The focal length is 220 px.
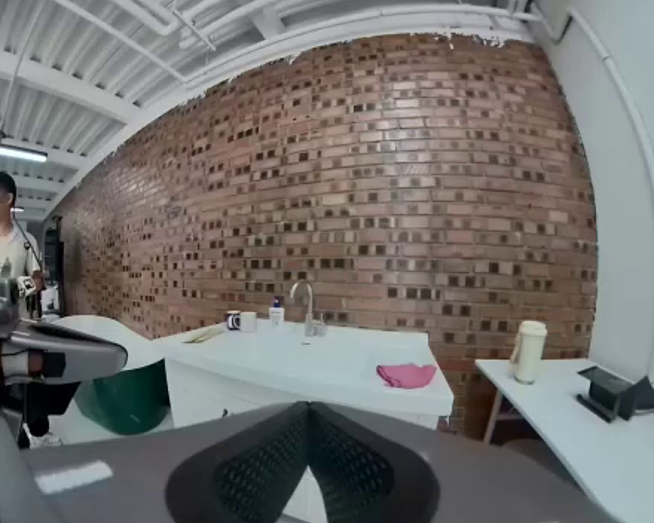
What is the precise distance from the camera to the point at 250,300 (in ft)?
3.779

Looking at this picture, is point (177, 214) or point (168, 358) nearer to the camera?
point (168, 358)

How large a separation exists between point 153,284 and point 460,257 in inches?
75.67

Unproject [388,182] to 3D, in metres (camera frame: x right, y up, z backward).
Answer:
(0.282, 0.366, -1.002)

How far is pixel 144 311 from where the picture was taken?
141.7 cm

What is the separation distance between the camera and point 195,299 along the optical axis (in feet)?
4.150

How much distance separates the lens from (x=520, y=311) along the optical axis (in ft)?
2.632

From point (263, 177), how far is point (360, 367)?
1053 millimetres

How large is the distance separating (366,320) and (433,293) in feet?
1.034

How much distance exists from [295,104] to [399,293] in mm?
1164

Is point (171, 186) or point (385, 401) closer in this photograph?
point (385, 401)

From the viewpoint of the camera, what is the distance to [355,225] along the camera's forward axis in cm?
102.9

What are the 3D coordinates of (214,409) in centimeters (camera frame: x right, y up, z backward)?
(-40.0, -52.3, -64.2)

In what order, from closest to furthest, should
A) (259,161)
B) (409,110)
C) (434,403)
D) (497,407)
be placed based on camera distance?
(434,403)
(497,407)
(409,110)
(259,161)

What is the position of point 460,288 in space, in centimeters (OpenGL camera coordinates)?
(57.0, -10.7, -88.6)

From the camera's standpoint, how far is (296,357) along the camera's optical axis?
0.726 metres

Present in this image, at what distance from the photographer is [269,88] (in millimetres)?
1224

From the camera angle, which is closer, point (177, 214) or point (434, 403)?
point (434, 403)

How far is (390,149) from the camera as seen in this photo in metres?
1.008

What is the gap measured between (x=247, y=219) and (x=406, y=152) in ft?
2.860

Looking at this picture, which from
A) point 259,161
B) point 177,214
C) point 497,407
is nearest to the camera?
point 497,407

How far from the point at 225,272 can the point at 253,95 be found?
114.2 cm

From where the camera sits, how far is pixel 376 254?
3.257 feet
